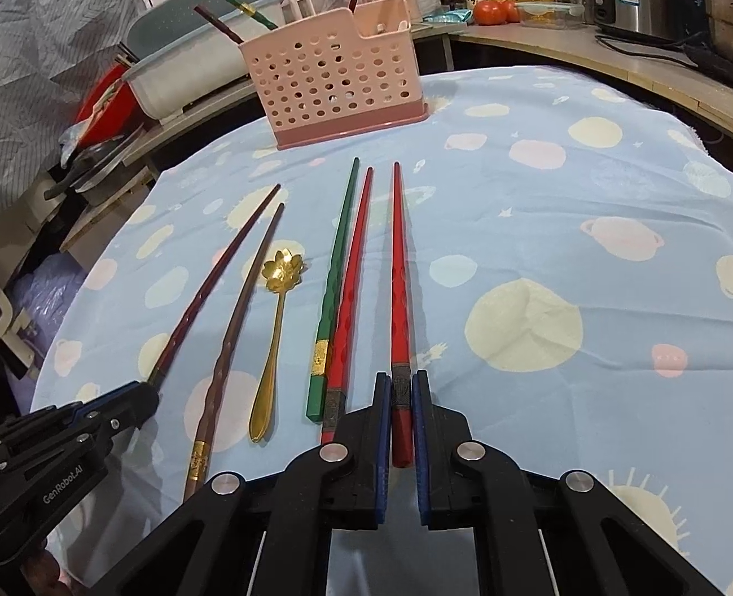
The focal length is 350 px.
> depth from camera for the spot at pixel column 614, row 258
0.152 m
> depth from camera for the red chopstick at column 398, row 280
0.176 m
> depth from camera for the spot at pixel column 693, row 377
0.097 m
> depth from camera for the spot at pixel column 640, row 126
0.234 m
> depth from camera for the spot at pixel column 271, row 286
0.209 m
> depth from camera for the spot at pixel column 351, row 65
0.304 m
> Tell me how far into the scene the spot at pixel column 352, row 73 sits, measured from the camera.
0.311 m
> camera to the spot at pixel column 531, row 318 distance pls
0.145 m
